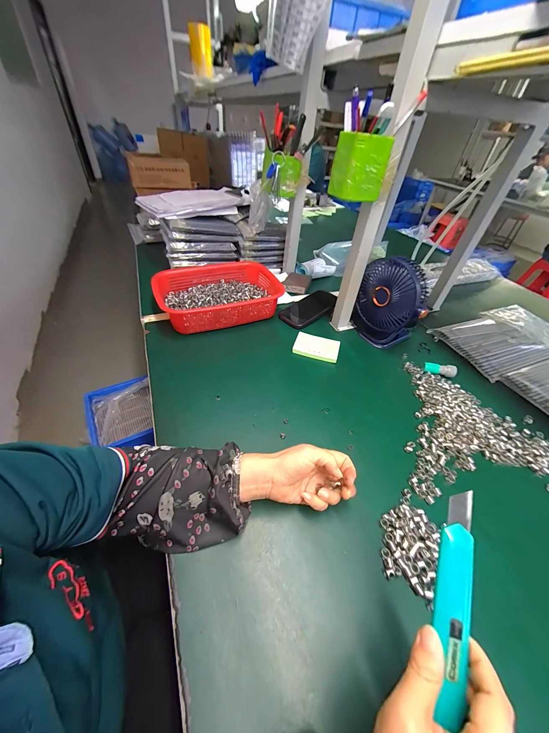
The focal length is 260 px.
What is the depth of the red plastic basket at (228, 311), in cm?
64.9
